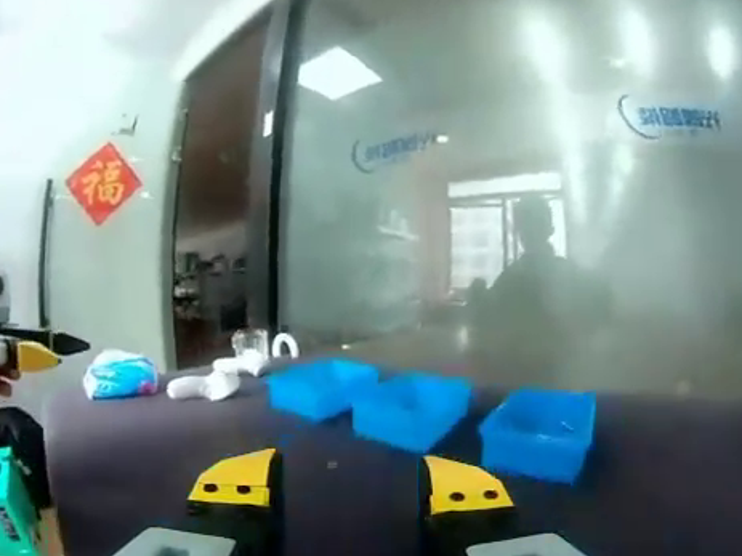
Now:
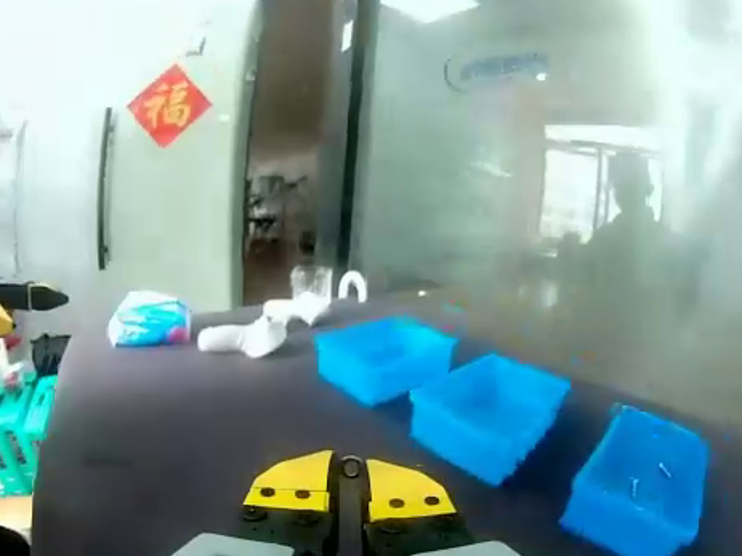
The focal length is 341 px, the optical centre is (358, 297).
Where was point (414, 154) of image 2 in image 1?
[329, 225]
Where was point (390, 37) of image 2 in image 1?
[306, 115]
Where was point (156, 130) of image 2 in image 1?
[92, 207]
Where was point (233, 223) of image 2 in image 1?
[164, 298]
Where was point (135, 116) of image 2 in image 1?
[72, 192]
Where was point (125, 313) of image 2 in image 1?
[98, 369]
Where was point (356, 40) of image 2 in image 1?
[277, 118]
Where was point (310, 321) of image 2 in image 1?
[255, 372]
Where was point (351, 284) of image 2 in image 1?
[283, 343]
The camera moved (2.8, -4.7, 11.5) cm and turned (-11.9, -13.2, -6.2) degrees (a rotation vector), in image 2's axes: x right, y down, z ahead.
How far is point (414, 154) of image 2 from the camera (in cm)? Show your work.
Same point in image 1: (329, 225)
Lens distortion: too large to triangulate
Depth ≈ 69.9 cm
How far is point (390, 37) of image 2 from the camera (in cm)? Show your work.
Same point in image 1: (306, 115)
Lens distortion: too large to triangulate
Depth ≈ 68.3 cm
